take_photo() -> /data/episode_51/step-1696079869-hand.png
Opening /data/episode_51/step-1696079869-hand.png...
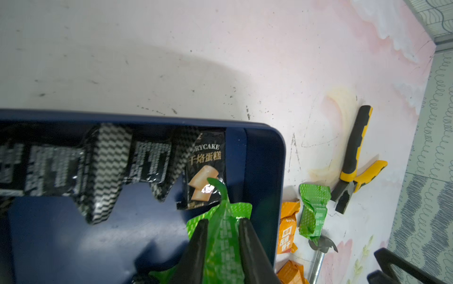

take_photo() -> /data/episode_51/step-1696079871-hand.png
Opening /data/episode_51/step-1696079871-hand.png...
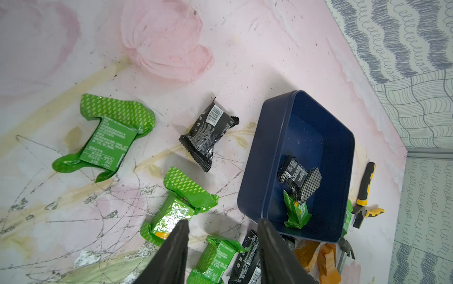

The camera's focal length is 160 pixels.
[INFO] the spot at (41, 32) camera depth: 143 mm
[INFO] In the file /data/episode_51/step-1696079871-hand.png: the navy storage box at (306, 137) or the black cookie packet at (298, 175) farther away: the navy storage box
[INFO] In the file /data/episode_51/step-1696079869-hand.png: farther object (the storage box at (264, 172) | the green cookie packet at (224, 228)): the storage box
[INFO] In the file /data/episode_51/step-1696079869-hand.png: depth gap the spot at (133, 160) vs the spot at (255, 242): 40 mm
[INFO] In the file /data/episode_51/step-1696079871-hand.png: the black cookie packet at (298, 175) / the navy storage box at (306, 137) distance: 87 mm
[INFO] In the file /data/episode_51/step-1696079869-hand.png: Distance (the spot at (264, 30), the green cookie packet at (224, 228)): 183 mm
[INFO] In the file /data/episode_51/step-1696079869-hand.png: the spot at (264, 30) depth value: 172 mm
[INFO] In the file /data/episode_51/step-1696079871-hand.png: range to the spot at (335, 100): 379 mm
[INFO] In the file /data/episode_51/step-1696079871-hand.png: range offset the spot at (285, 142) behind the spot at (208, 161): 88 mm
